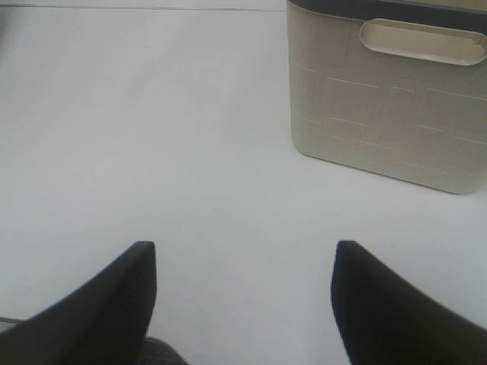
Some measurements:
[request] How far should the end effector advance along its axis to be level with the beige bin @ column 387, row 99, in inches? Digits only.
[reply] 9.3
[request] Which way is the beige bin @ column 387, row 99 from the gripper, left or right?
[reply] right
